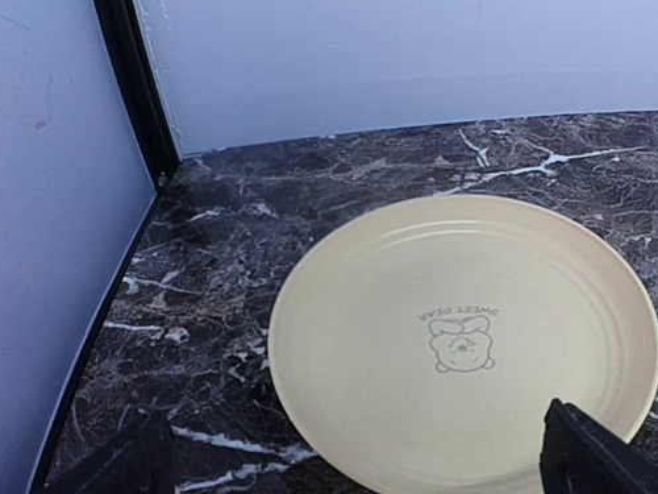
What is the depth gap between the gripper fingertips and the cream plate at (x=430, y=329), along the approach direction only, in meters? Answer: 0.123 meters.
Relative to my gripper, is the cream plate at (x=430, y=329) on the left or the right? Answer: Right.
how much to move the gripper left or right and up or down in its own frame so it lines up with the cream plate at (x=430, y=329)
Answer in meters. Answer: Right 0.041 meters, down 0.071 meters.
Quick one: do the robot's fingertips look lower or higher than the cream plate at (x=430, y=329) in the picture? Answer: Lower.
